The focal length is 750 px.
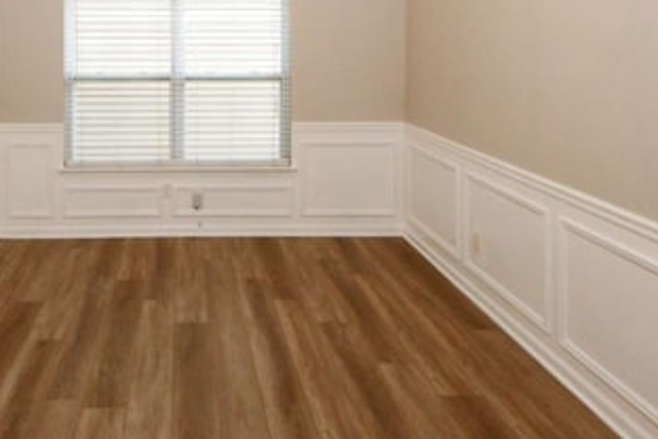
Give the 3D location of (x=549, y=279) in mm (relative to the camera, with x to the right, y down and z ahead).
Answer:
(1030, 276, 3815)

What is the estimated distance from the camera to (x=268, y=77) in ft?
19.3

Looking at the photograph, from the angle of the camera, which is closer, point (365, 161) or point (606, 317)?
point (606, 317)

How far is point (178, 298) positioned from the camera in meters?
4.53

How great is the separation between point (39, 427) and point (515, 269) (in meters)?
2.55

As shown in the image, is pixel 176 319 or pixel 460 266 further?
pixel 460 266

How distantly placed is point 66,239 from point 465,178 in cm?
306

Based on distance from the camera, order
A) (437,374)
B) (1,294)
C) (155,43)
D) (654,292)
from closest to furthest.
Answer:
1. (654,292)
2. (437,374)
3. (1,294)
4. (155,43)

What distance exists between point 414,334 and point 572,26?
5.71 ft

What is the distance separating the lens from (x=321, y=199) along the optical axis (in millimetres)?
6090

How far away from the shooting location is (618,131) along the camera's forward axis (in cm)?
318

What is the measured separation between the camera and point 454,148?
506 cm

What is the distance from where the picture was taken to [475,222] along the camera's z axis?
4752 millimetres

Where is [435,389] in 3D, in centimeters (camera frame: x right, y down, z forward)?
(45, 75, 352)

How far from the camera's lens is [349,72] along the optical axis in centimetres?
595

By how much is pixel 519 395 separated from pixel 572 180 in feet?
3.22

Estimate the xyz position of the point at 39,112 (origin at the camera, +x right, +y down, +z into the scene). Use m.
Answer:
(-2.27, -0.83, 5.57)

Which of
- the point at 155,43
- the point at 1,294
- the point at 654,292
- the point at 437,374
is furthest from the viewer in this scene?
the point at 155,43

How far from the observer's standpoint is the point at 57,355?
11.8 ft

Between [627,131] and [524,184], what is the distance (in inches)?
37.6

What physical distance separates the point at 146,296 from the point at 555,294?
2.31 metres

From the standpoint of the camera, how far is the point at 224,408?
3.20 m

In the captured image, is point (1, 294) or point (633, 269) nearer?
point (633, 269)
